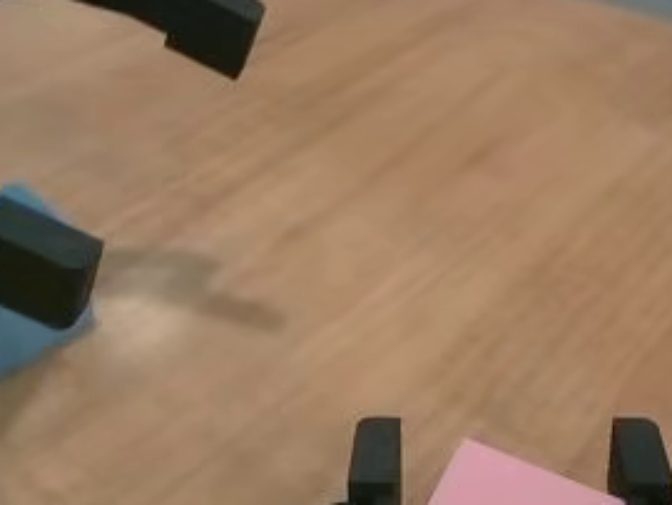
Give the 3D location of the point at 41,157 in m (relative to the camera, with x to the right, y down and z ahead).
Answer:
(-0.093, -0.031, 0.323)

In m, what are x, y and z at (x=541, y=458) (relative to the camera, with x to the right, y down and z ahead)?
(0.053, 0.053, 0.252)

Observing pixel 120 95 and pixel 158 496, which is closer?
pixel 158 496

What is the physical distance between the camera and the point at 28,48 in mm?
370

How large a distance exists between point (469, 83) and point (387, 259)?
0.372 feet

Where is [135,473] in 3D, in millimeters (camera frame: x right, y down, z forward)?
(-46, 51, 239)

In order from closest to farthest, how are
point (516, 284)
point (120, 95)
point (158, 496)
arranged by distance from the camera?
point (158, 496), point (516, 284), point (120, 95)

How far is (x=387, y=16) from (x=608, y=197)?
0.452 ft

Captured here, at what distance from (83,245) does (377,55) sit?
0.25 meters

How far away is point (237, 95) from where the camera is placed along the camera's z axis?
1.185 feet

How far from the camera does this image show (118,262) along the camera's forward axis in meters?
0.29

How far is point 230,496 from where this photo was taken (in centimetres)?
23.7

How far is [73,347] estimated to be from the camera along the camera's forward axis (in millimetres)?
266

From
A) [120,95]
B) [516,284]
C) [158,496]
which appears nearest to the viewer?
[158,496]

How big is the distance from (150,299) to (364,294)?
0.06 metres

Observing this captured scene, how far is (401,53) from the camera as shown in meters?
0.40

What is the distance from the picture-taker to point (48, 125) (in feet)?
1.10

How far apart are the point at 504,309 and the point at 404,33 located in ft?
0.53

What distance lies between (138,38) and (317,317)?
159mm

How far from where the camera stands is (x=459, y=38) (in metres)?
0.41

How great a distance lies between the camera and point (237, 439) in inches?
9.80
